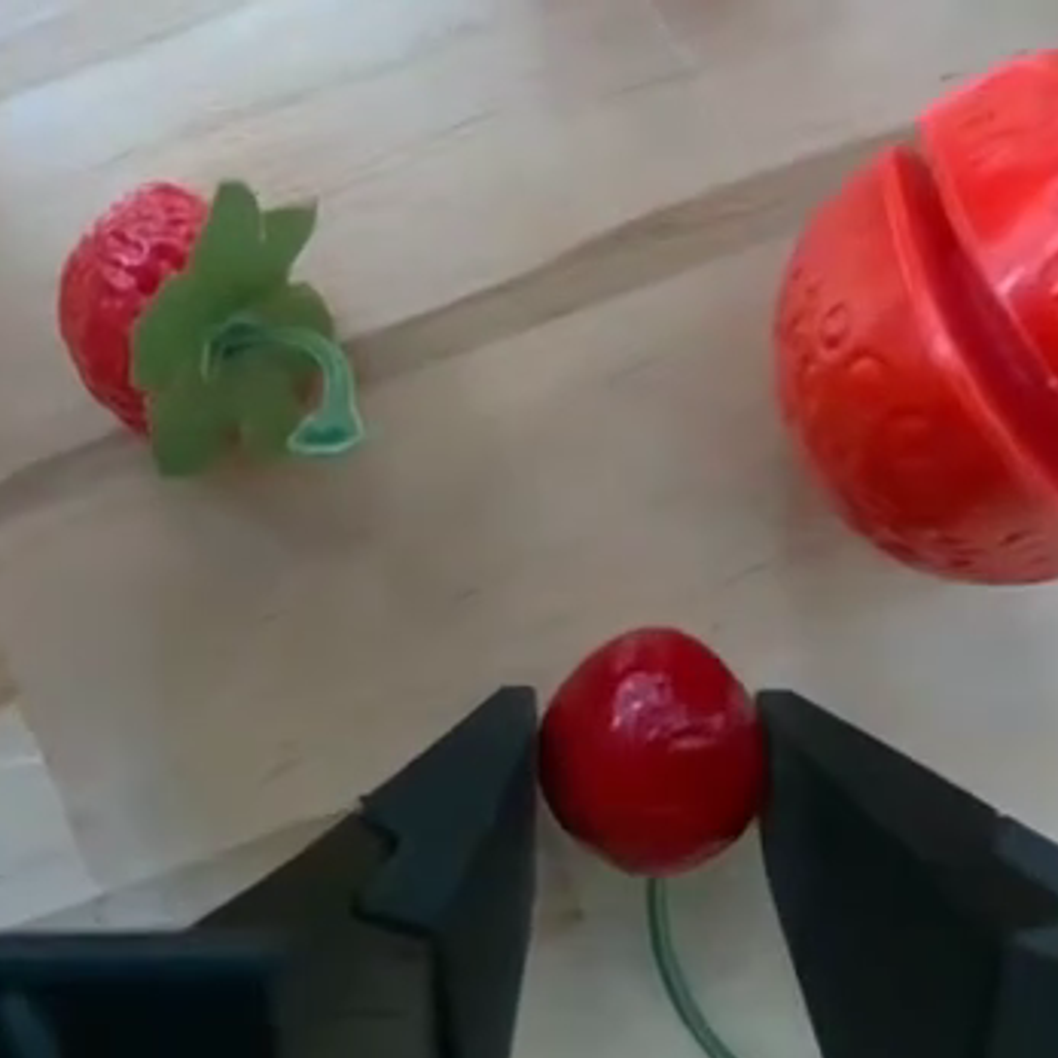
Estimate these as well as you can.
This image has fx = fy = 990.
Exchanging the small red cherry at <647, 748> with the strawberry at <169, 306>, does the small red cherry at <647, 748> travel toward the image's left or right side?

Left

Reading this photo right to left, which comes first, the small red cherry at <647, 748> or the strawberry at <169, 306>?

The small red cherry

